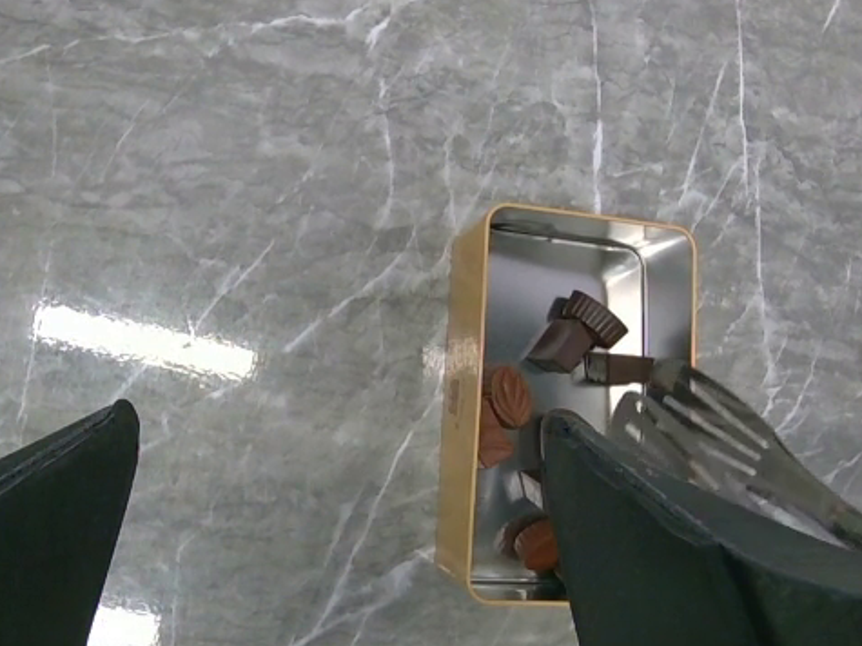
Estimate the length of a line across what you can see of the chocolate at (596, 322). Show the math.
Physical size ~ 3.3 cm
Edges: (569, 298), (617, 340)
Apparent size = sqrt((617 - 569)**2 + (340 - 298)**2) = 64 px
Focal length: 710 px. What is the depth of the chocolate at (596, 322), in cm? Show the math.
Distance from the camera = focal length * physical size / apparent size = 710 * 3.3 / 64 = 36.6 cm
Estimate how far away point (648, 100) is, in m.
0.42
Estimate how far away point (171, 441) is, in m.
0.35
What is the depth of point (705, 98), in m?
0.43
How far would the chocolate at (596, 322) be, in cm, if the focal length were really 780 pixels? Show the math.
Distance from the camera = focal length * physical size / apparent size = 780 * 3.3 / 64 = 40.2 cm
